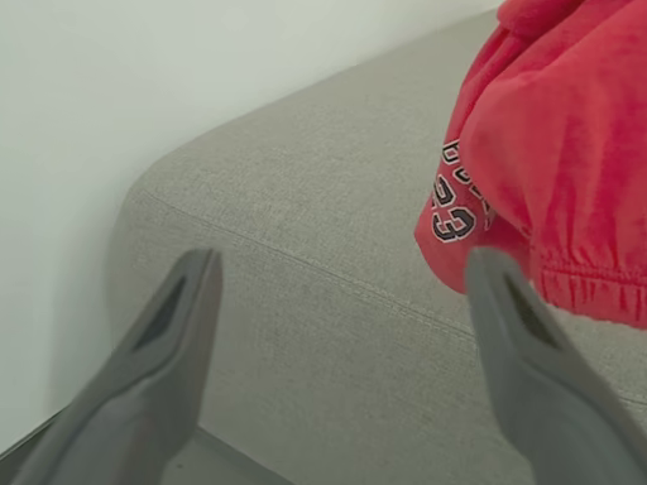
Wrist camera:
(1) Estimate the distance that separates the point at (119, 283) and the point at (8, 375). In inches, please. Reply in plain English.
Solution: Roughly 6.0 in in a straight line.
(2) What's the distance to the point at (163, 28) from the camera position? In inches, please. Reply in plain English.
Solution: 23.5 in, roughly.
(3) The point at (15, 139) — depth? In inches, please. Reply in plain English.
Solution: Maybe 20.6 in.
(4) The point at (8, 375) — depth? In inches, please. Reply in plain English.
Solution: It's 24.7 in away.
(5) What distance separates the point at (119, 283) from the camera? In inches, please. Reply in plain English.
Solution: Around 23.3 in.
